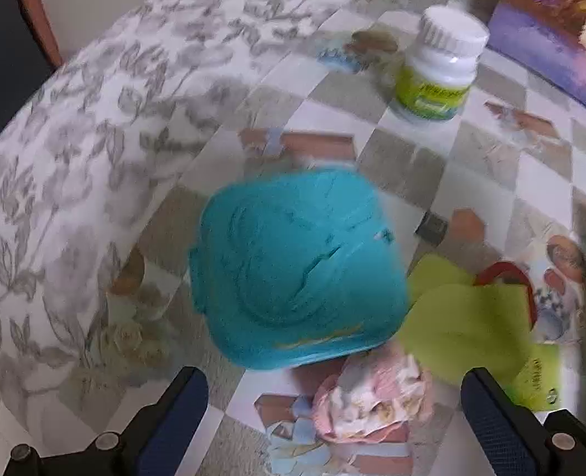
Quick one: depth of pixel [267, 358]?
Answer:
120 millimeters
please estimate depth for pixel [551, 242]
Answer:
227 millimeters
Give me the range from the camera to pixel [257, 229].
Answer:
136 millimeters
